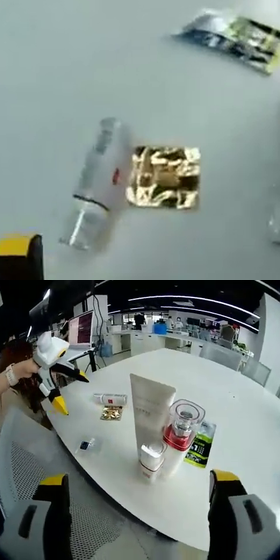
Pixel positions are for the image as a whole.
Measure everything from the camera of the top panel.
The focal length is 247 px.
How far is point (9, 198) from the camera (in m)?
0.206
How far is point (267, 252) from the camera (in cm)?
17.7
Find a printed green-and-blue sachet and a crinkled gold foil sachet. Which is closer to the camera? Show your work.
Printed green-and-blue sachet: pixel (237, 39), depth ~ 33.7 cm
Crinkled gold foil sachet: pixel (165, 177), depth ~ 22.1 cm
Comparison: 22.1 < 33.7
Closer to the camera: crinkled gold foil sachet
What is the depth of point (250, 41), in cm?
33.7
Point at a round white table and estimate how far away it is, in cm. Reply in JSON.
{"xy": [11, 77], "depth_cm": 31.6}
